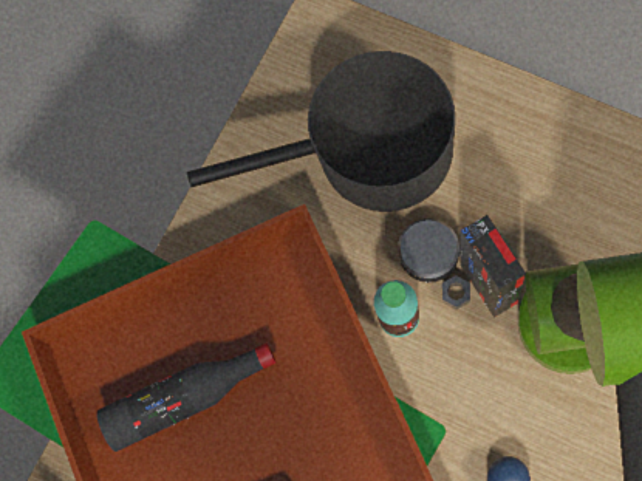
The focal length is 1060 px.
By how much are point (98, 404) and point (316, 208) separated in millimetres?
394

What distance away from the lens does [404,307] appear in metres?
1.348

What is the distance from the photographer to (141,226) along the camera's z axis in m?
2.323

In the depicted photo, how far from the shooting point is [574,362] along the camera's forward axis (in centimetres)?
138.8

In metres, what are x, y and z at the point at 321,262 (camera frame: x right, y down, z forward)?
(0.001, 0.030, 1.501)

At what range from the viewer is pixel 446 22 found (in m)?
2.371

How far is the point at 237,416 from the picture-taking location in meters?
1.457

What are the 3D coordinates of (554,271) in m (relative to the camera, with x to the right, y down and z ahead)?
(0.292, 0.039, 1.311)

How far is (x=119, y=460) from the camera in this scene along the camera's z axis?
146.1cm

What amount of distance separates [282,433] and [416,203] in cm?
36.5

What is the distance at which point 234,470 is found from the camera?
1.438 meters

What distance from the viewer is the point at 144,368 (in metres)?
1.490

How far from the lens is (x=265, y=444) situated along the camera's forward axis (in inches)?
56.78

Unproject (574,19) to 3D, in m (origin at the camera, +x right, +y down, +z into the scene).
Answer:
(0.571, -0.500, 2.336)
